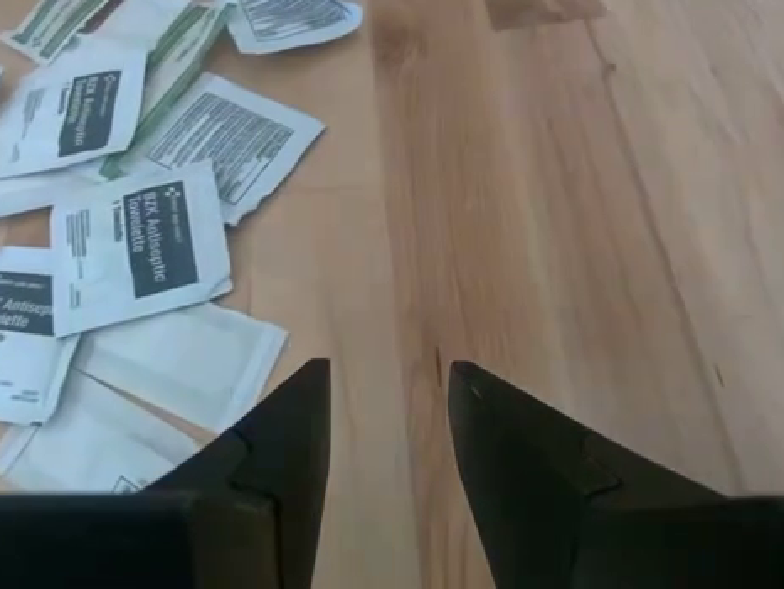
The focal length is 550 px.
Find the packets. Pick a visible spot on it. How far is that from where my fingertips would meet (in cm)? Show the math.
Where the fingertips would meet: pixel (397, 378), depth ≈ 10.9 cm
Packets: pixel (137, 236), depth ≈ 17.5 cm
Forward = object depth - fingertip depth = 17.5 - 10.9 = 6.6 cm
Right of the fingertips ≈ -7.8 cm
Down from the fingertips ≈ -3.4 cm
Straight-line distance = sqrt(forward^2 + right^2 + down^2) = sqrt(6.6^2 + (-7.8)^2 + (-3.4)^2) = 10.8 cm
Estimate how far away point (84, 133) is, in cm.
19.5
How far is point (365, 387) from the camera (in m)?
0.147
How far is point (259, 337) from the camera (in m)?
0.158
